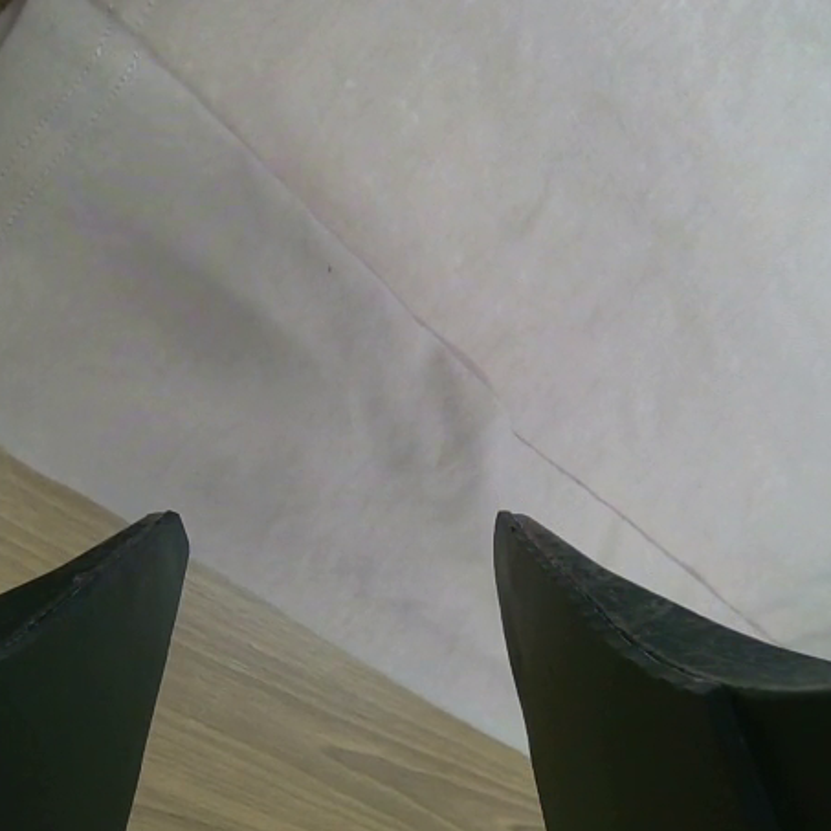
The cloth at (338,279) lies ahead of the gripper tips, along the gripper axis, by 8 centimetres.
